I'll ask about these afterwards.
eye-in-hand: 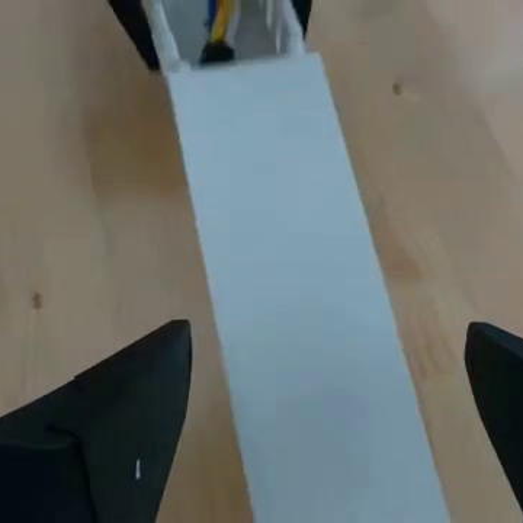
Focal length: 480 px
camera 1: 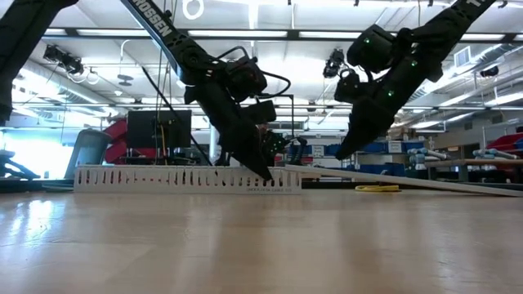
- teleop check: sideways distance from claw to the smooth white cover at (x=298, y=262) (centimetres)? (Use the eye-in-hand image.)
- 0.5 centimeters to the left
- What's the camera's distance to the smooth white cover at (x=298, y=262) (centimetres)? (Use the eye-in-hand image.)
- 13.6 centimeters
